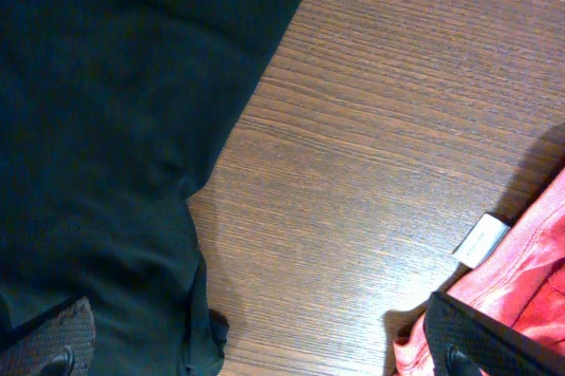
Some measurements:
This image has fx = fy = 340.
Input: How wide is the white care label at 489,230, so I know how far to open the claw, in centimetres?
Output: 1.9 centimetres
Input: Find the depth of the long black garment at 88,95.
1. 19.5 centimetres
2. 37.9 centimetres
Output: 1.
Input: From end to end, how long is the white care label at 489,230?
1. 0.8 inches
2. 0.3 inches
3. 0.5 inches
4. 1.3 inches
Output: 4.
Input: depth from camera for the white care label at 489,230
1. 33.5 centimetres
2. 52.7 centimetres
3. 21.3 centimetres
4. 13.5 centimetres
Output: 3.
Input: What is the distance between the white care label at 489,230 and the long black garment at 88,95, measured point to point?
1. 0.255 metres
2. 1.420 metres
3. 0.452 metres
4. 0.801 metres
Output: 1.
